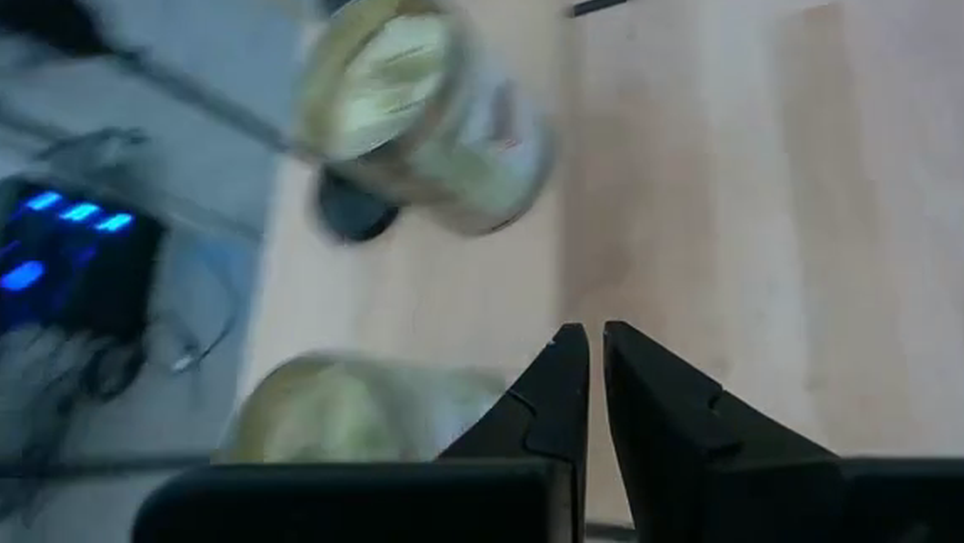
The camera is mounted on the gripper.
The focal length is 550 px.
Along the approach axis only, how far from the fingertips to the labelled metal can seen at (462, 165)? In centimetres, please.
10.4 cm.

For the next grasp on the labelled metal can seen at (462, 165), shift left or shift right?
Left.

